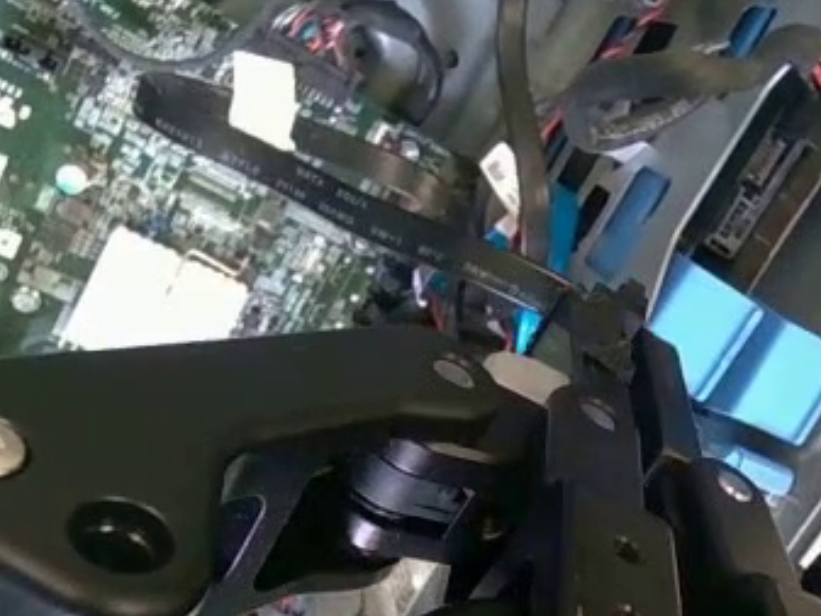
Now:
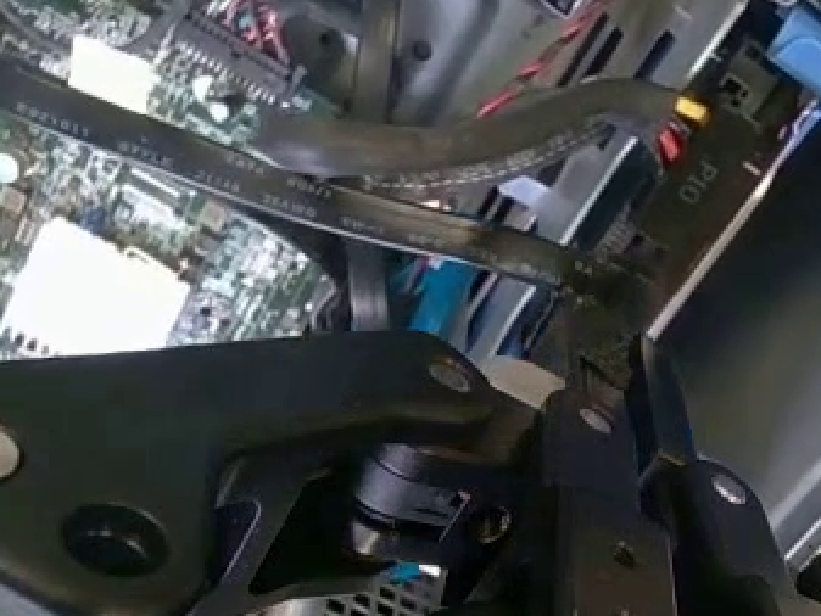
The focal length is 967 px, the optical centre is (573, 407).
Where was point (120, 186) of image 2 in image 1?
[178, 193]
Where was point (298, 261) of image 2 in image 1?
[345, 255]
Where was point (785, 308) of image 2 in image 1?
[812, 240]
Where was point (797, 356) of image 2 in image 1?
out of view
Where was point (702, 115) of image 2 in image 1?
out of view
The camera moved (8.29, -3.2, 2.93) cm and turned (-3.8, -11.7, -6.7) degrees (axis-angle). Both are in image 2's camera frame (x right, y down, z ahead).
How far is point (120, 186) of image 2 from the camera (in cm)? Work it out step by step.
Match in image 1: (178, 193)
Lens distortion: small
Corrected for the turn = (178, 193) rotated by (3.8, 11.7, 6.7) degrees = (418, 107)
Disparity in x = 418 - 120 = 298 px
Pixels from centre = 418 - 573 = -155 px
Depth = (focal length × move right - pixels from centre × move ahead) / disparity = (967 × 8.29 - (-155) × 2.93) / 298 = (8016.43 - (-454.15)) / 298 = 8470.58 / 298 = 28.4 cm
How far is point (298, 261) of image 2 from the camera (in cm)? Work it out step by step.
Match in image 1: (345, 255)
Lens distortion: small
Corrected for the turn = (345, 255) rotated by (3.8, 11.7, 6.7) degrees = (567, 179)
Disparity in x = 567 - 298 = 269 px
Pixels from centre = 567 - 573 = -6 px
Depth = (focal length × move right - pixels from centre × move ahead) / disparity = (967 × 8.29 - (-6) × 2.93) / 269 = (8016.43 - (-17.58)) / 269 = 8034.01 / 269 = 29.9 cm
